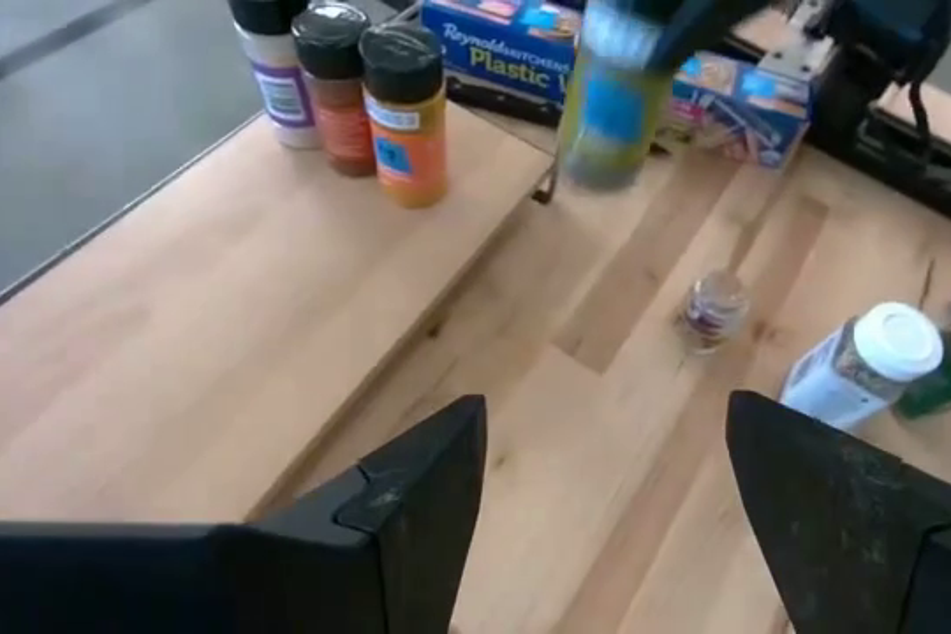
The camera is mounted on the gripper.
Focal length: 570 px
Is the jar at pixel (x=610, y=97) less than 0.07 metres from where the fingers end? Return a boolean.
false
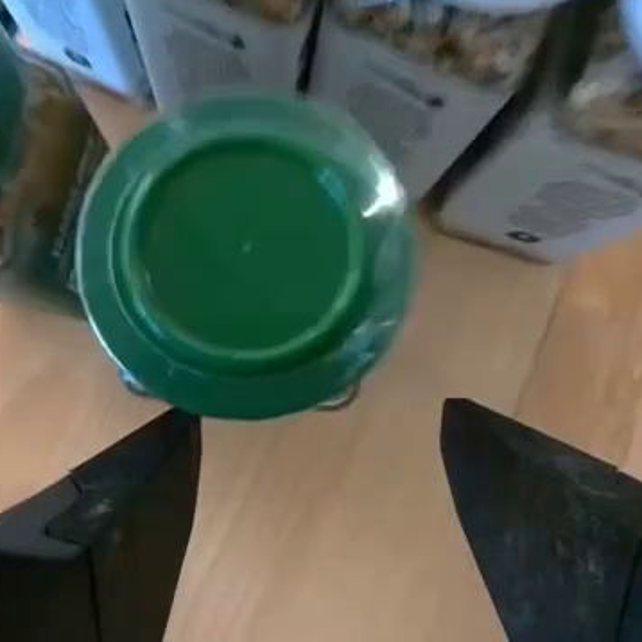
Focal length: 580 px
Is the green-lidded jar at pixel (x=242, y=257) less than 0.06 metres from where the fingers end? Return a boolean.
true
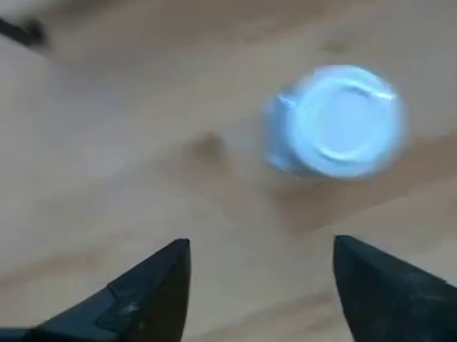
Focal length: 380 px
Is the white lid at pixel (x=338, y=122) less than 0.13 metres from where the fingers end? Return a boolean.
true
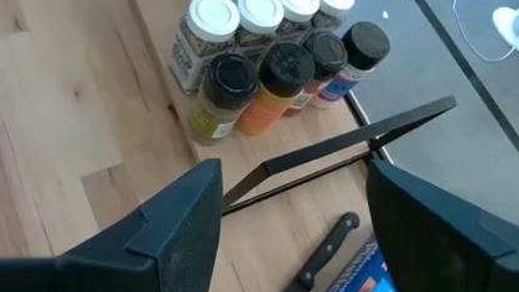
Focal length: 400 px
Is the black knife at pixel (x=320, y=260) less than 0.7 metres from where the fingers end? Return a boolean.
true
